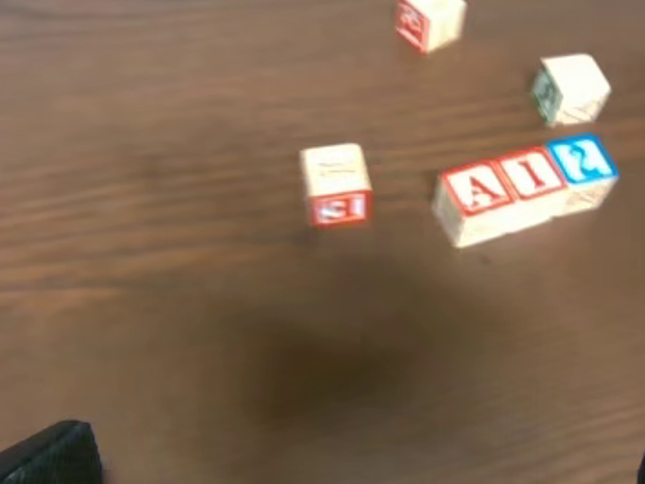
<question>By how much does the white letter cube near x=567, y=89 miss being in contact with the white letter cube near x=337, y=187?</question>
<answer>Roughly 12.5cm</answer>
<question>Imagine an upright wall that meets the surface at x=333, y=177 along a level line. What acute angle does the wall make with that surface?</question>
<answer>Roughly 89°</answer>
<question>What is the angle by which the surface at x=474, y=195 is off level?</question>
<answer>Roughly 1°</answer>
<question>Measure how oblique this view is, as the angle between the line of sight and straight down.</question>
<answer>Roughly 31°</answer>
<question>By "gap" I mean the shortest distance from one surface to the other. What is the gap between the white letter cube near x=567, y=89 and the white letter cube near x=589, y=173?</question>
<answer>Roughly 3.0cm</answer>
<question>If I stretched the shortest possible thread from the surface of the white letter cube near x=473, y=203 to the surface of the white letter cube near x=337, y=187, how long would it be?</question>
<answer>Roughly 3.4cm</answer>
